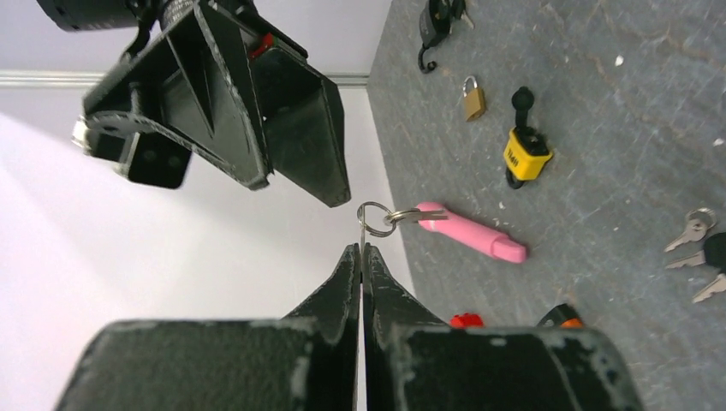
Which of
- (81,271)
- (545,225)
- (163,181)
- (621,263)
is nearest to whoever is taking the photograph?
(163,181)

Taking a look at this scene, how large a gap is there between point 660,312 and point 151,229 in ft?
2.578

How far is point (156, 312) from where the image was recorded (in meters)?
0.666

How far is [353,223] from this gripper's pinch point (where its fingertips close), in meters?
0.665

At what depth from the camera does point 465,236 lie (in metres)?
0.485

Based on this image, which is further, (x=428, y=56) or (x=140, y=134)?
(x=428, y=56)

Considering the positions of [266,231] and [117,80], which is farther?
[266,231]

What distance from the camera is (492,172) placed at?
467 mm

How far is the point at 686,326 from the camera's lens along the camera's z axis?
26.3 centimetres

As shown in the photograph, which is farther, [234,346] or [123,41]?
[123,41]

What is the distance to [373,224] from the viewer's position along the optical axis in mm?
815

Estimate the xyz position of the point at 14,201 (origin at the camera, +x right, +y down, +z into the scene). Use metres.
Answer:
(-0.671, -0.010, 0.695)

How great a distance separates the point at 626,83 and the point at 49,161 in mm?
955

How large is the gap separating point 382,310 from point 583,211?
0.323m

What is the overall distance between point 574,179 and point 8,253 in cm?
90.2

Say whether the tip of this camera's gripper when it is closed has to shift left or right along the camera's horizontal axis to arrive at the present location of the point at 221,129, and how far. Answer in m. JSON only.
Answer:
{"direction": "left", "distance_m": 0.061}

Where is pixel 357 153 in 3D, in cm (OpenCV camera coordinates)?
(-2.8, -12.9, 89.4)

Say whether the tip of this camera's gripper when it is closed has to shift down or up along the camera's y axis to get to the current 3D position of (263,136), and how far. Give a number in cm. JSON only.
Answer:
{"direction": "up", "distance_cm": 4.8}

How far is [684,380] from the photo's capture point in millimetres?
267

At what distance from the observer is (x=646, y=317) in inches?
11.41

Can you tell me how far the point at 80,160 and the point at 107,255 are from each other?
0.720 ft

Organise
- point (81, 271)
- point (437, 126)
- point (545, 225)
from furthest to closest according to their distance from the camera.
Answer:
point (81, 271) → point (437, 126) → point (545, 225)

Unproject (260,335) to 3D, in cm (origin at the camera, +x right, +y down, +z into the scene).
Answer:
(-1.0, 1.2, 3.3)

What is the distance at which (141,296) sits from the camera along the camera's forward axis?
26.43 inches

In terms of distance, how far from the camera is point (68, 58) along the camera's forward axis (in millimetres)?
766

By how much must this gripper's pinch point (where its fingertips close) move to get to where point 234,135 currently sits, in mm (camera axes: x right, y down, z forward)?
(-54, -48, 5)

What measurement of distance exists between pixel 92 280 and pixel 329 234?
1.448 feet
